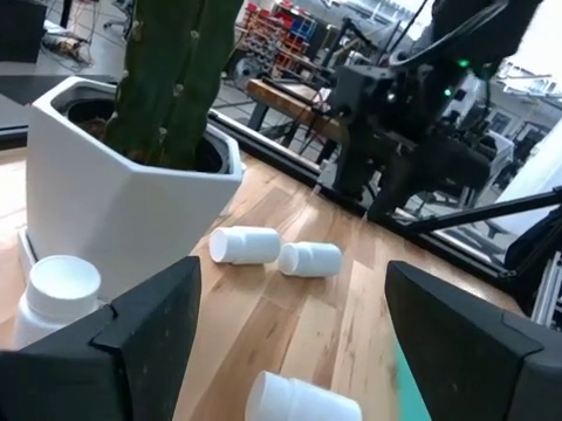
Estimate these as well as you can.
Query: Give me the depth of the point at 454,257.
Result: Looks like 0.741 m.
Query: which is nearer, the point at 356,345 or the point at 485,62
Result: That would be the point at 485,62.
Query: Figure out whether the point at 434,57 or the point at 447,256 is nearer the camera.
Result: The point at 434,57 is nearer.
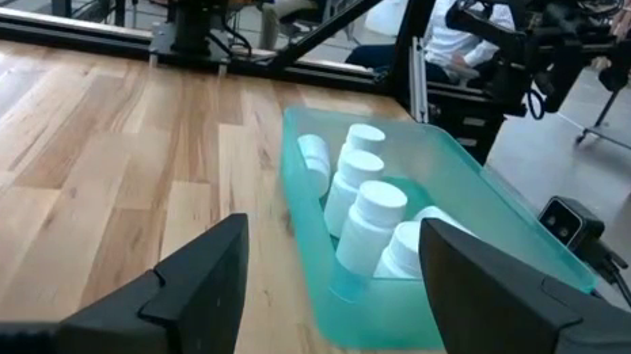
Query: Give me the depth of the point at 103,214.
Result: Looks like 0.345 m.
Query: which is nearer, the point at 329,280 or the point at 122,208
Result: That would be the point at 329,280.
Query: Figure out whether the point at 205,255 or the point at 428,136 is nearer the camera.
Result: The point at 205,255 is nearer.
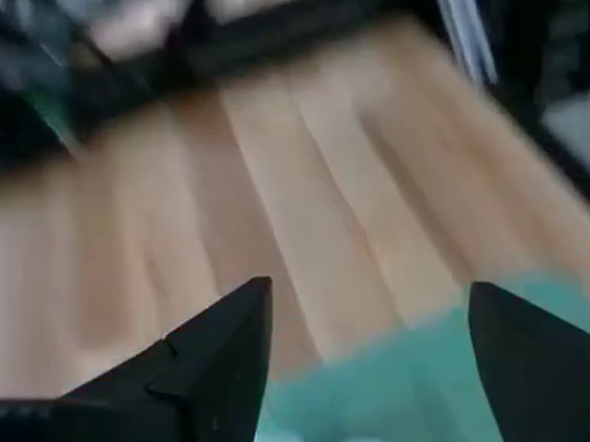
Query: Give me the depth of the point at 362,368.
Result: Looks like 0.260 m.
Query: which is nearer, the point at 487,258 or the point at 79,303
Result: That would be the point at 487,258.
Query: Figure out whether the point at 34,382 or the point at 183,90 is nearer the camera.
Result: The point at 34,382 is nearer.
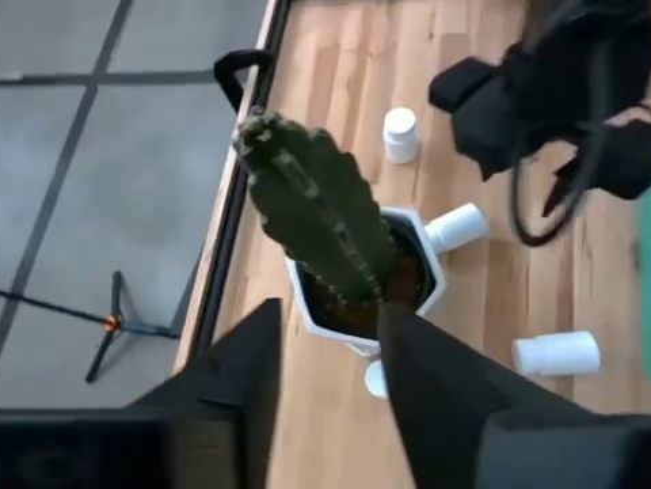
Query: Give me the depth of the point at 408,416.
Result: Looks like 0.087 m.
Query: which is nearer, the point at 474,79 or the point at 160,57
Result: That would be the point at 474,79.
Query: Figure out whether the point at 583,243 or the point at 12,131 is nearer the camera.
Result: The point at 583,243 is nearer.
